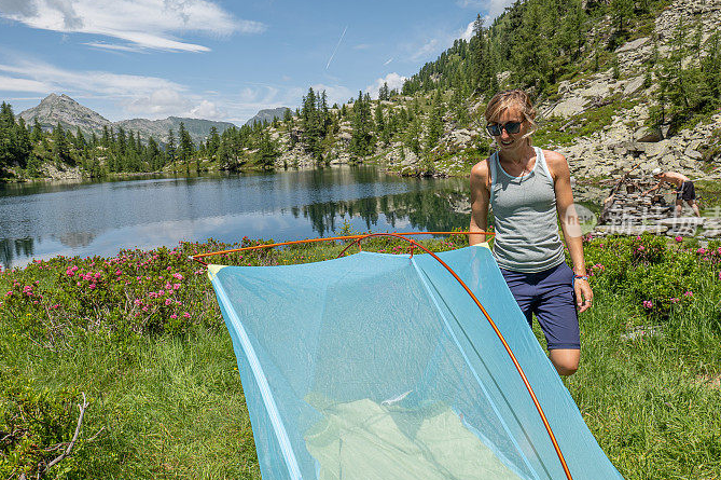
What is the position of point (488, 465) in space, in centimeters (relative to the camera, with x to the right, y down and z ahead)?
(77, 133, 230)

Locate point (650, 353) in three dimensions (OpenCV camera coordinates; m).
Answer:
(3.08, 1.19, 3.99)

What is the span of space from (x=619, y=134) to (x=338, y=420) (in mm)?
42967

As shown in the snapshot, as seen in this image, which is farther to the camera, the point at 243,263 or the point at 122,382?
the point at 243,263

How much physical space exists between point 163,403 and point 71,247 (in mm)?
22434

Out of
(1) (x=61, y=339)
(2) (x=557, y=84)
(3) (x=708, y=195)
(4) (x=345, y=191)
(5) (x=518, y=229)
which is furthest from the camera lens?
(2) (x=557, y=84)

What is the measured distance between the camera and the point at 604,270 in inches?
221

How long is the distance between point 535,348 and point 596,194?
27500mm

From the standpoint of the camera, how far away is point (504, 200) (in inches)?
108

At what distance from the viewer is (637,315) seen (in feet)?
16.1

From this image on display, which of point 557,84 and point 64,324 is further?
point 557,84

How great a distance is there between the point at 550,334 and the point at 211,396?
10.4 ft

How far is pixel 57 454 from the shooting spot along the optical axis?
282cm

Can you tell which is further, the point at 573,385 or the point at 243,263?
the point at 243,263

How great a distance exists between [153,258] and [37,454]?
5235mm

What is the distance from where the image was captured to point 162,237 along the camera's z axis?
22932 millimetres

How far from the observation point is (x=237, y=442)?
3.32m

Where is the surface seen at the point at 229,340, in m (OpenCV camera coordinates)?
(-1.61, 1.22, 4.80)

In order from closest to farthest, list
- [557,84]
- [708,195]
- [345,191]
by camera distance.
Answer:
[708,195]
[345,191]
[557,84]

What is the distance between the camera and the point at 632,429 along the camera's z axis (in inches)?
121

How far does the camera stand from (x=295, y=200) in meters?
38.2

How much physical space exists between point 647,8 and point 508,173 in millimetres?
72176

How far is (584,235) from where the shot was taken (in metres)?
8.39
